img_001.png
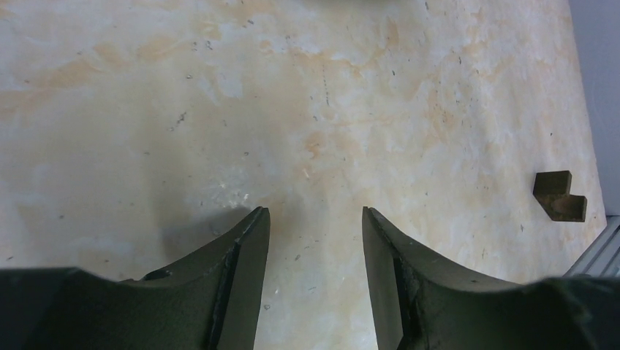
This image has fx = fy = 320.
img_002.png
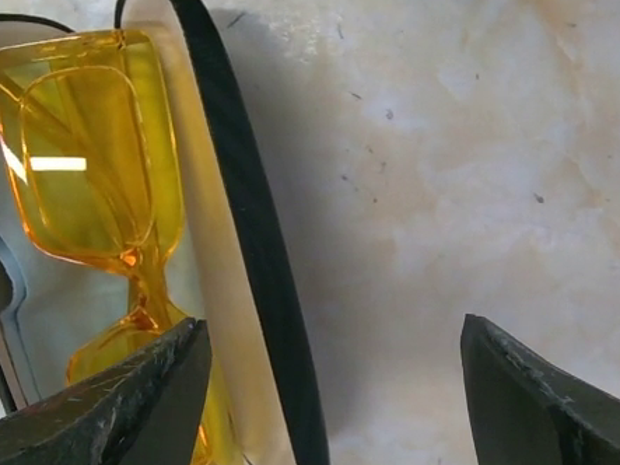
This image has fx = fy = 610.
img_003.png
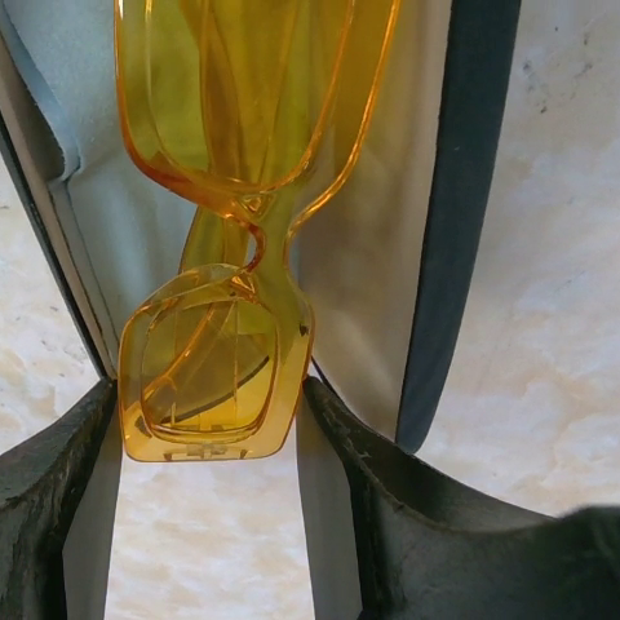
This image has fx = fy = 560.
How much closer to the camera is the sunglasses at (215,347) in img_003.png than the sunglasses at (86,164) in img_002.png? 3.1 cm
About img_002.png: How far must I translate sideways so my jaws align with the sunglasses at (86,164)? left: 6.7 cm
